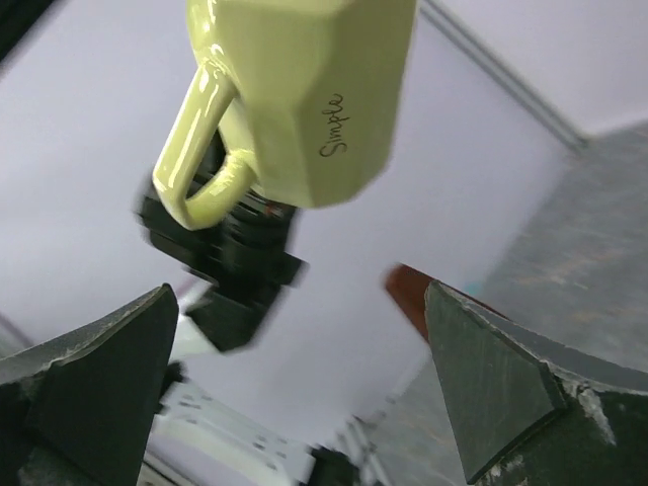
The surface at (159,313) or the surface at (187,412): which one is farther away from the camera? It's the surface at (187,412).
For the surface at (643,298) and the surface at (592,365), how much farther from the camera is the first? (Unit: mm) Depth difference is 421 mm.
Any idea how far the surface at (575,268) is from the surface at (305,70)? (Unit: mm) approx 632 mm
